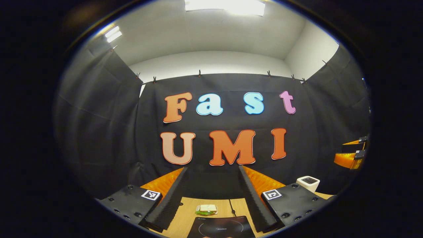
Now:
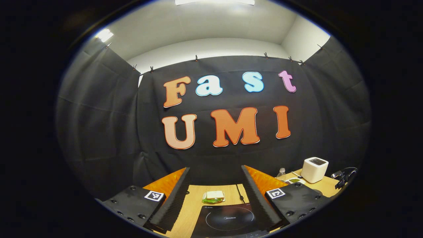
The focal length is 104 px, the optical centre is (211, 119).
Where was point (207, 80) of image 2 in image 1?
[208, 99]
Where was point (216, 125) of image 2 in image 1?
[214, 146]
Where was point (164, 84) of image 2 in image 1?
[166, 98]
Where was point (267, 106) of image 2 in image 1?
[266, 128]
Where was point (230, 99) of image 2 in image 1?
[230, 120]
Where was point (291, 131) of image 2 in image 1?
[286, 152]
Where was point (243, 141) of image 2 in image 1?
[239, 161]
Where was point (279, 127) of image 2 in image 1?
[275, 148]
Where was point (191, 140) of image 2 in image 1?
[188, 157]
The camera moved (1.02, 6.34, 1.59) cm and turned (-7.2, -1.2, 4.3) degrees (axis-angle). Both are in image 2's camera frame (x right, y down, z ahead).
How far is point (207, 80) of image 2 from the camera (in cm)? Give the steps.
In image 1: (208, 99)
Lens distortion: too large to triangulate
Depth by eye ~ 76.1 cm
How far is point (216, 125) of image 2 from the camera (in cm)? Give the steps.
In image 1: (214, 146)
Lens distortion: small
With the camera's turn undone = (214, 146) rotated by (7.2, 1.2, -4.3) degrees = (218, 132)
Disparity in y = 132 - 125 = 7 px, too small to triangulate
Depth by eye ~ 68.5 cm
